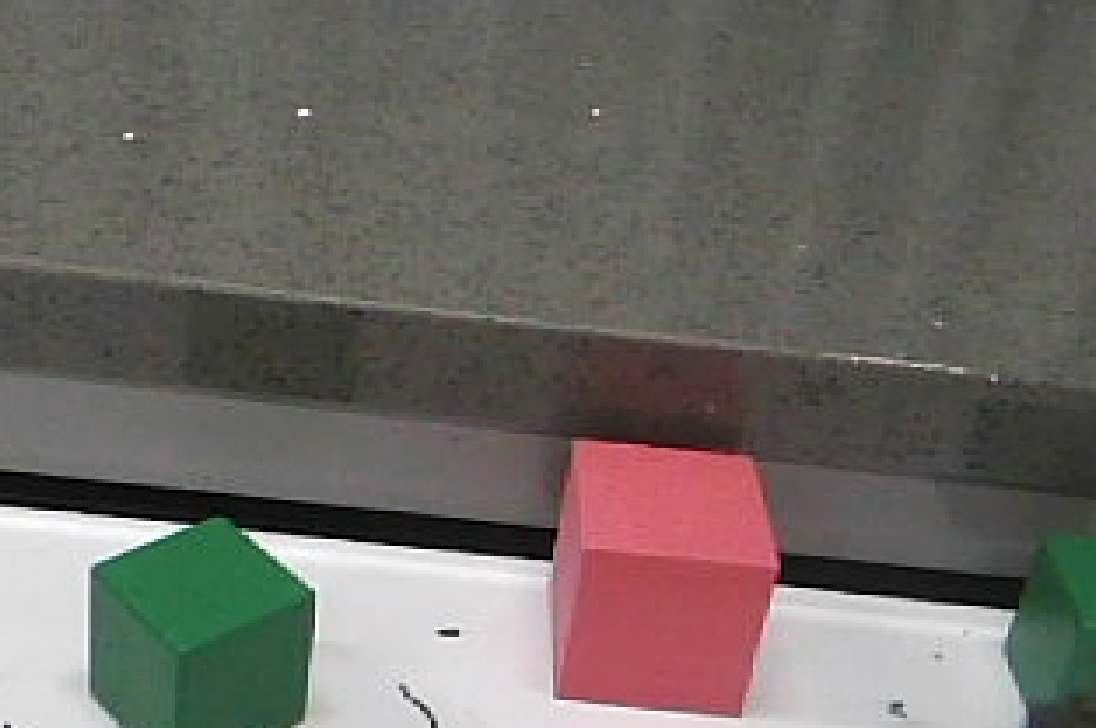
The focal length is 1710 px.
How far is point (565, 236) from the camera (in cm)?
60.6
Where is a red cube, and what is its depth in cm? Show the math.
Position in the image: (663, 575)
Edge pixels: (653, 703), (678, 449)
Size in pixels = sqrt((678 - 653)^2 + (703 - 449)^2) = 255 px
Physical size: about 8.1 cm
Distance from the camera = focal length * physical size / size in pixels = 1710 * 8.1 / 255 = 54.3 cm
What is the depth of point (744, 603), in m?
0.51
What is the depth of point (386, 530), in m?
0.60
